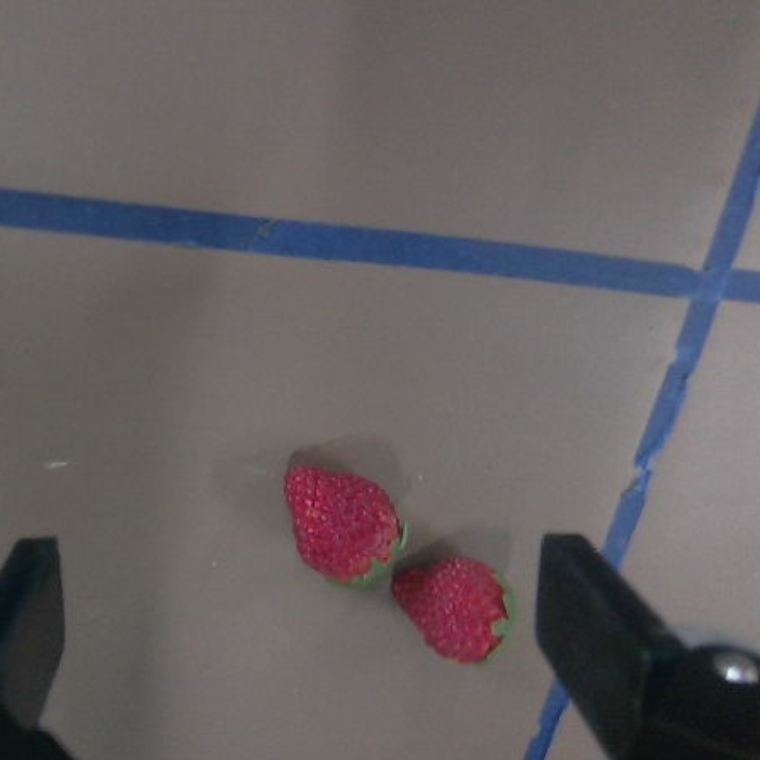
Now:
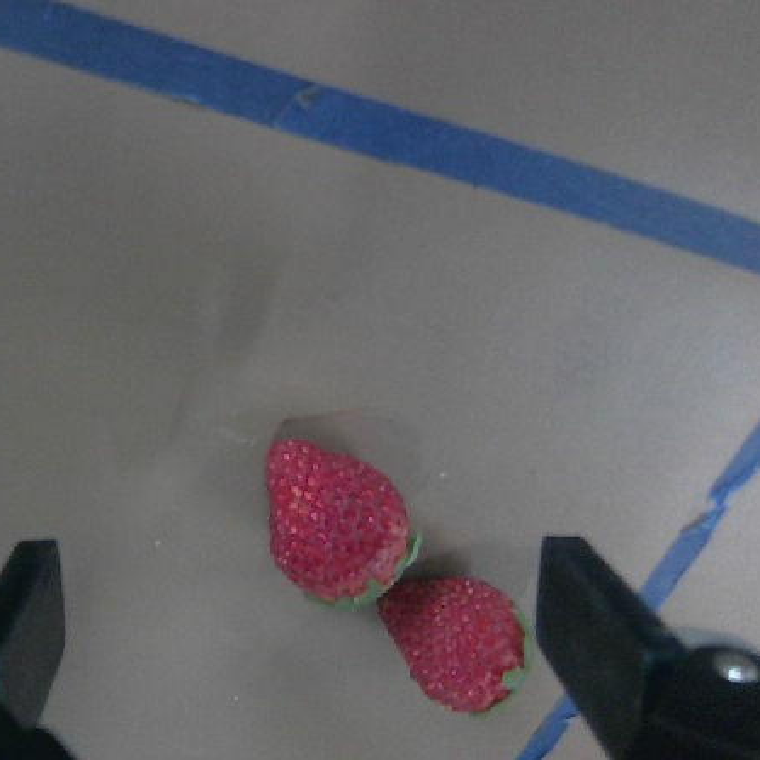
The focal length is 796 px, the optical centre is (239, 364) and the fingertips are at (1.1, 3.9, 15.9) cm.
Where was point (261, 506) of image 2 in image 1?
[285, 518]
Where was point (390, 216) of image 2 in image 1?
[340, 296]
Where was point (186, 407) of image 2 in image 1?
[219, 453]
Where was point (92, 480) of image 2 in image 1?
[157, 518]
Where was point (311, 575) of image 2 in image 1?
[328, 561]
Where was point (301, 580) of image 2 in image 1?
[322, 567]
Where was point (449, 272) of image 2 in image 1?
[391, 327]
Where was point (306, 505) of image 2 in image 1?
[317, 510]
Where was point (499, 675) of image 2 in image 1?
[488, 625]
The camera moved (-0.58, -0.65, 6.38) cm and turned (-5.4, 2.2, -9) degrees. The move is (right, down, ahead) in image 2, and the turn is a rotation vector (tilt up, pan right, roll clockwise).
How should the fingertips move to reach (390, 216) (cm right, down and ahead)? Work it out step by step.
In image 1: (340, 296)
Lens distortion: small
Corrected for the turn = (340, 296) rotated by (5.4, -2.2, 9) degrees = (326, 235)
Disparity in x = 326 − 390 = -64 px
Pixels from centre = 326 − 239 = 87 px
Depth = (focal length × move right − pixels from centre × move ahead) ÷ disparity = (796 × (-0.58) − 87 × 6.38) ÷ (-64) = (-461.68 − 555.06) ÷ (-64) = -1016.74 ÷ (-64) = 15.9 cm
Right of the camera = (x − centre x) × depth ÷ focal length = (390 − 239) × 15.9 ÷ 796 = 3.0 cm
Down from the camera = (y − centre y) × depth ÷ focal length = (216 − 364) × 15.9 ÷ 796 = -3.0 cm
Offset = (right, down, depth) − fingertips = (3.0, -3.0, 15.9) − (1.1, 3.9, 15.9) = (1.9, -6.9, 0.0) cm
Would the fingertips close on that exact spot? no
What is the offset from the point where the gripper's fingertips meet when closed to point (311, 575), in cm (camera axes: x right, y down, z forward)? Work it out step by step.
In image 1: (328, 561)
Lens distortion: small
Corrected for the turn = (328, 561) rotated by (5.4, -2.2, 9) degrees = (271, 492)
Disparity in y = 492 − 575 = -83 px
Pixels from centre = 492 − 364 = 128 px
Depth = (focal length × move down − pixels from centre × move ahead) ÷ disparity = (796 × (-0.65) − 128 × 6.38) ÷ (-83) = (-517.4 − 816.64) ÷ (-83) = -1334.04 ÷ (-83) = 16.1 cm
Right of the camera = (x − centre x) × depth ÷ focal length = (311 − 239) × 16.1 ÷ 796 = 1.5 cm
Down from the camera = (y − centre y) × depth ÷ focal length = (575 − 364) × 16.1 ÷ 796 = 4.3 cm
Offset = (right, down, depth) − fingertips = (1.5, 4.3, 16.1) − (1.1, 3.9, 15.9) = (0.4, 0.4, 0.2) cm
Would the fingertips close on that exact spot? yes
